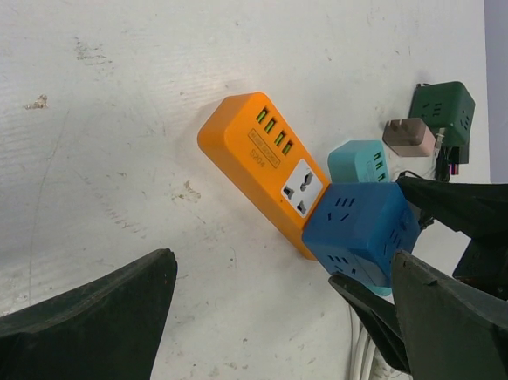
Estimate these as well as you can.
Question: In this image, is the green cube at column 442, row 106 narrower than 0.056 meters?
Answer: nope

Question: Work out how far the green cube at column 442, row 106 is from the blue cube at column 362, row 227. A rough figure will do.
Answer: The distance is about 0.24 meters.

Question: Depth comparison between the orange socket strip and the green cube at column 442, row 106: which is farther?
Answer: It would be the green cube.

